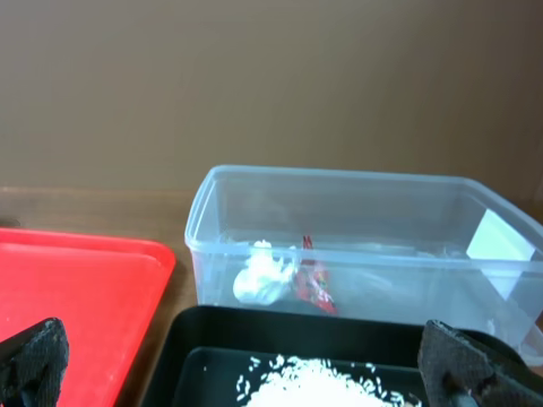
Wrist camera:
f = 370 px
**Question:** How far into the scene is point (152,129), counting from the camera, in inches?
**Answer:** Close to 22.6 in.

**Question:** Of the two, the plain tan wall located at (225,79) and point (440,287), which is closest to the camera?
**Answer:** Point (440,287) sits closer.

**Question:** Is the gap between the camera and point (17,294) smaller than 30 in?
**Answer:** yep

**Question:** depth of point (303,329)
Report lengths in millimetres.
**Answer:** Close to 312 mm.

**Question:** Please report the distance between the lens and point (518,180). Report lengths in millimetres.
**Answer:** Approximately 652 mm.

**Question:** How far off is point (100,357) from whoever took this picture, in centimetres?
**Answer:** 30.1 cm or so.

